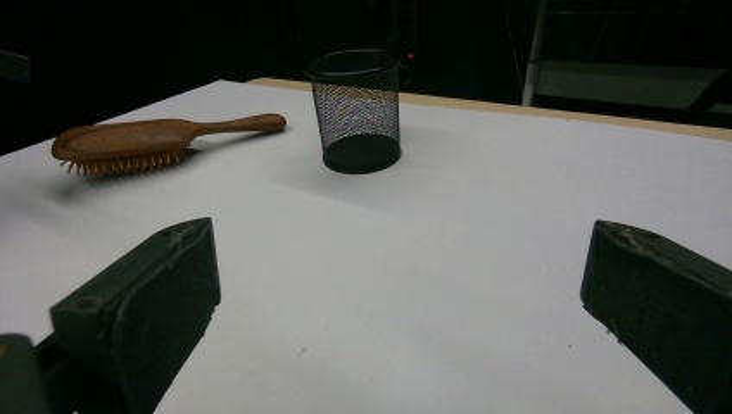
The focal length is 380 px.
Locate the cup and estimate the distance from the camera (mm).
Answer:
[359,107], 329 mm

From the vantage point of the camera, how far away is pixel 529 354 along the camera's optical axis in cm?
19.4

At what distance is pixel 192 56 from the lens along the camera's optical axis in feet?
4.803

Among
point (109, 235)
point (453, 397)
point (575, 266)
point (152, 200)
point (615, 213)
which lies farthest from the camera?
point (152, 200)

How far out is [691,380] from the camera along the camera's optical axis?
0.213 feet

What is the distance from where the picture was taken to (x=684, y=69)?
134.5 centimetres

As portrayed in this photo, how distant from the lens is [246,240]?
29.3cm

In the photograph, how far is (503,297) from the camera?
0.226m

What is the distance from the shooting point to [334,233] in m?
0.292

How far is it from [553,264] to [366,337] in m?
0.132

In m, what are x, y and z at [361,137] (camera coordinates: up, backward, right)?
(0.064, -0.345, -0.003)

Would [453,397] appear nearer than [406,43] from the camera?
Yes

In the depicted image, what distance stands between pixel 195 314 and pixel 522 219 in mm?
260

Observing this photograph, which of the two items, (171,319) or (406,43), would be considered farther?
(406,43)

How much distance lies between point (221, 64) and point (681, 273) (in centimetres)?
177.5

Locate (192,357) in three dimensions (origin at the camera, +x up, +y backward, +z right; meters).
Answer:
(-0.085, -0.209, -0.097)

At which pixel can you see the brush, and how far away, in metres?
(137, 137), 0.394 metres

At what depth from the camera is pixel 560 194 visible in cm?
31.0

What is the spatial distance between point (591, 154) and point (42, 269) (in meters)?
0.480
